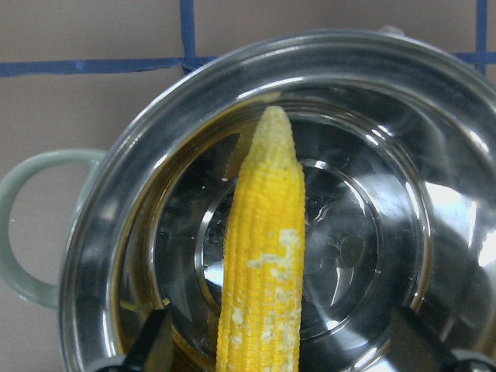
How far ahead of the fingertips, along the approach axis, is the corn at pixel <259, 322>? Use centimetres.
2.9 centimetres.
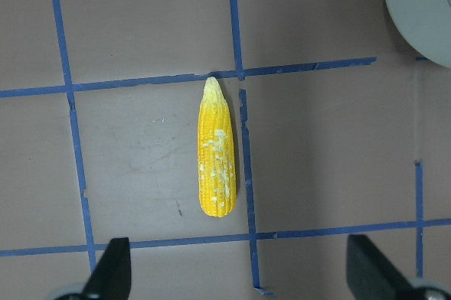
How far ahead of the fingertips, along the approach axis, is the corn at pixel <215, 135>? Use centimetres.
28.4 centimetres.
